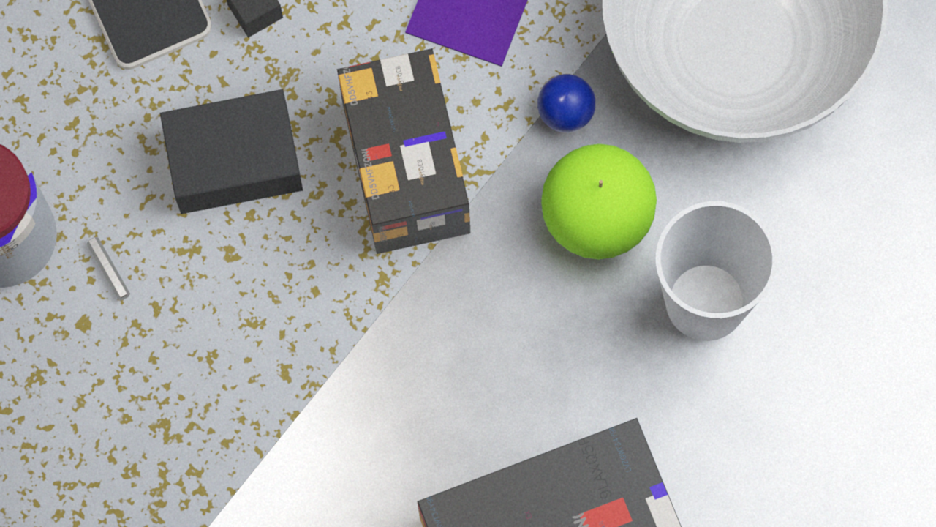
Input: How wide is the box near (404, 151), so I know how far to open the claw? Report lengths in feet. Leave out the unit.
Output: 0.2
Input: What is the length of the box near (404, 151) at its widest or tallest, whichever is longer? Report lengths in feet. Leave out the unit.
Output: 0.4
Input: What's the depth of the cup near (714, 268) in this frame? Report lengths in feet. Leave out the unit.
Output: 6.8
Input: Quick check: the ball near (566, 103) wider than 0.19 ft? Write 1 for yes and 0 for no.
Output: 0
